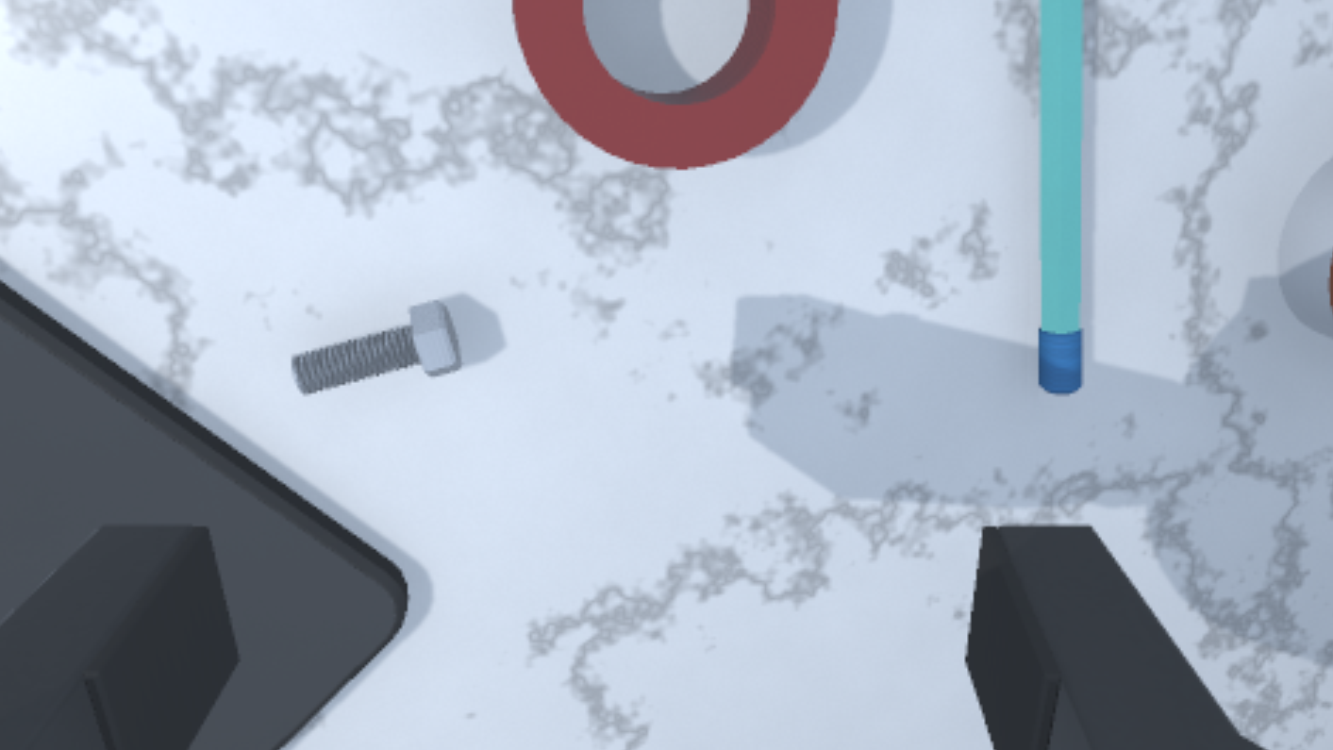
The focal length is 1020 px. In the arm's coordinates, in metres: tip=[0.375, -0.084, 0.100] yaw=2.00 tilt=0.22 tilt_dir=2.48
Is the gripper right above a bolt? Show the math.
Bolt: at (383, 352)
Spot straight below the gripper: (544, 282)
Error right in the picture ≈ -0.029 m
Error up in the picture ≈ -0.009 m
Picture right, in the arm's axes = (cos(yaw), sin(yaw)) = (cos(2.00), sin(2.00)) = (-0.416, 0.909)
Picture up, in the arm's axes = (-sin(yaw), cos(yaw)) = (-0.909, -0.416)
Move = error right × picture right + error up × picture up = -0.029 × (-0.416, 0.909) + (-0.009) × (-0.909, -0.416) = (0.020, -0.023) m
Target = tip + move = (0.375, -0.084) + (0.020, -0.023) = (0.395, -0.107) m
Length of the move = √(0.020² + (-0.023)²) = 0.030 m
Lined up (within 0.02 m)? 0.030 ≥ 0.02, so no
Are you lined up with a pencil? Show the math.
Pencil: at (1059, 89)
Spot straight below the gripper: (544, 282)
Error right in the picture ≈ 0.100 m
Error up in the picture ≈ 0.036 m
Picture right, in the arm's axes = (cos(yaw), sin(yaw)) = (cos(2.00), sin(2.00)) = (-0.416, 0.909)
Picture up, in the arm's axes = (-sin(yaw), cos(yaw)) = (-0.909, -0.416)
Move = error right × picture right + error up × picture up = 0.100 × (-0.416, 0.909) + 0.036 × (-0.909, -0.416) = (-0.074, 0.076) m
Target = tip + move = (0.375, -0.084) + (-0.074, 0.076) = (0.301, -0.008) m
Length of the move = √((-0.074)² + 0.076²) = 0.106 m
Lined up (within 0.02 m)? 0.106 ≥ 0.02, so no
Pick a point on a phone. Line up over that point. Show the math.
Phone: at (12, 474)
Spot straight below the gripper: (544, 282)
Error right in the picture ≈ -0.094 m
Error up in the picture ≈ -0.027 m
Picture right, in the arm's axes = (cos(yaw), sin(yaw)) = (cos(2.00), sin(2.00)) = (-0.416, 0.909)
Picture up, in the arm's axes = (-sin(yaw), cos(yaw)) = (-0.909, -0.416)
Move = error right × picture right + error up × picture up = -0.094 × (-0.416, 0.909) + (-0.027) × (-0.909, -0.416) = (0.064, -0.074) m
Target = tip + move = (0.375, -0.084) + (0.064, -0.074) = (0.439, -0.158) m
Length of the move = √(0.064² + (-0.074)²) = 0.098 m
Lined up already (within 0.02 m)? 0.098 ≥ 0.02, so no
